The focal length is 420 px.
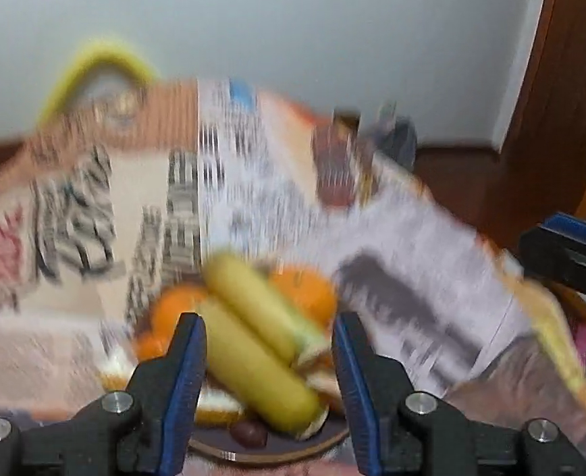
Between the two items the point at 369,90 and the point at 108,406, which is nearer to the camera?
the point at 108,406

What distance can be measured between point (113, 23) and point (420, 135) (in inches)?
62.64

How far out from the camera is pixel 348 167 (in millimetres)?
635

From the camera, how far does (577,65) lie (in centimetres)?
162.0

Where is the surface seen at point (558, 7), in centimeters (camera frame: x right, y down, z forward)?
(142.9, -118.7, 161.1)

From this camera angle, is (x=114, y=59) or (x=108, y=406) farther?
(x=114, y=59)

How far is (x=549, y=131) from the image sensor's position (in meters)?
1.890

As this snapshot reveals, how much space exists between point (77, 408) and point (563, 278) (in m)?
0.296

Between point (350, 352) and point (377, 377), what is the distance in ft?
0.039

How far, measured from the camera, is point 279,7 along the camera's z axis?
1409 millimetres

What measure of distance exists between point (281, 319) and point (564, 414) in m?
0.301

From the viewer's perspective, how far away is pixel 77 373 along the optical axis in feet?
0.896

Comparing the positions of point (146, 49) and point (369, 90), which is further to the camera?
point (369, 90)

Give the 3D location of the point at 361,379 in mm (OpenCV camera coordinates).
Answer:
(16, 33, 92)

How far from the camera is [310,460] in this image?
25.6 centimetres

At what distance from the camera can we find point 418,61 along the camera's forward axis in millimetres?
1797

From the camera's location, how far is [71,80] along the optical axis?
124.7 cm
